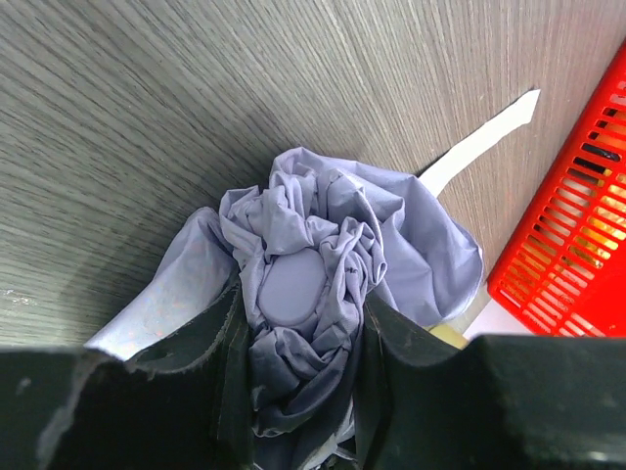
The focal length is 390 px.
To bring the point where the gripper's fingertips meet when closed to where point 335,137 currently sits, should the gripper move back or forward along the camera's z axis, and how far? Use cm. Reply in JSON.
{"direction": "forward", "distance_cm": 2.9}

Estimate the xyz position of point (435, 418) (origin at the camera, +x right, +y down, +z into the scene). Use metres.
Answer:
(0.017, 0.025, 0.053)

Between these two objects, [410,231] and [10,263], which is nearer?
[10,263]

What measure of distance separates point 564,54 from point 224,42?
32.1 cm

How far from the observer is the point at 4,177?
0.098m

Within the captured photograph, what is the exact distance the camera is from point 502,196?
1.352ft

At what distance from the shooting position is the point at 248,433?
4.33 inches

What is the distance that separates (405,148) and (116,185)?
0.160 meters

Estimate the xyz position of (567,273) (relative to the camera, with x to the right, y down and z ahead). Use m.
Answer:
(0.333, 0.048, 0.499)

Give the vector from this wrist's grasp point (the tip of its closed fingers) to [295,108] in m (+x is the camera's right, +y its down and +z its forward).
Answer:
(-0.004, -0.069, 0.003)

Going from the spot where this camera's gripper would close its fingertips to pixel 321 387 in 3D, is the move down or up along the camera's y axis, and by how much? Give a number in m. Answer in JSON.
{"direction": "down", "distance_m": 0.024}

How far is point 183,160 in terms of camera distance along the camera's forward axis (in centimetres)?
13.1

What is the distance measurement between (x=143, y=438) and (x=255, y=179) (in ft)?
0.389

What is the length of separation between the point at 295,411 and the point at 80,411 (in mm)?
84

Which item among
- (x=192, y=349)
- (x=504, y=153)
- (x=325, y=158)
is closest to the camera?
(x=192, y=349)

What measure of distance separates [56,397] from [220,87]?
112 millimetres

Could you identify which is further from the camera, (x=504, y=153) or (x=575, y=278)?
(x=575, y=278)

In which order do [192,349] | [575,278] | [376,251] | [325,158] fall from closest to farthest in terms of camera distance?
[192,349] < [376,251] < [325,158] < [575,278]

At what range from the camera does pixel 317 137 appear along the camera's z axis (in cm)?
16.9

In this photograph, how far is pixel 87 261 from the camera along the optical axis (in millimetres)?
127

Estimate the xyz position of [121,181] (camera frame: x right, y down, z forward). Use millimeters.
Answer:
(-60, -17, 120)

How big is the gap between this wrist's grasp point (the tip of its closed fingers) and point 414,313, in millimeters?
58

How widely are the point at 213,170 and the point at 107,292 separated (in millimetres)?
58

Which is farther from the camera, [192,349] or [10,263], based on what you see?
[10,263]

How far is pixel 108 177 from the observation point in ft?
0.381

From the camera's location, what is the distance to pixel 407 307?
6.88 inches

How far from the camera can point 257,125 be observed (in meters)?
0.144
